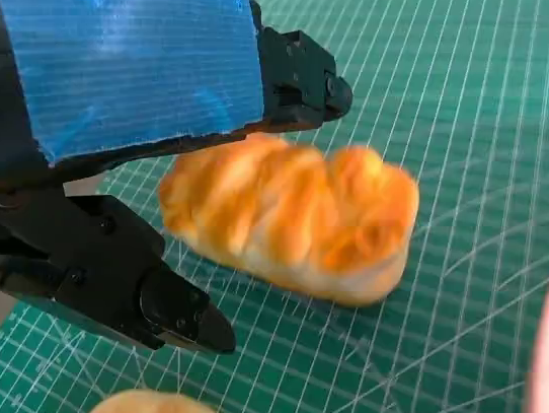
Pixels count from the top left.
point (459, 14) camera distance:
0.241 m
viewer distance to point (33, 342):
0.190 m
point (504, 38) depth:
0.222 m
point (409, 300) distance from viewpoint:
0.161 m
